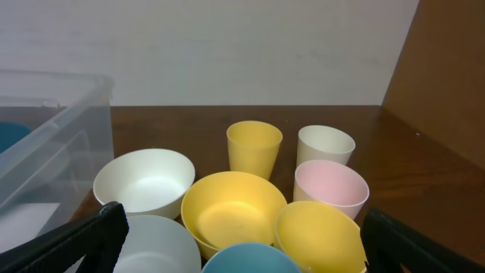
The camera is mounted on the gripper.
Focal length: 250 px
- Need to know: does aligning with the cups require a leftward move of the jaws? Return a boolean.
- false
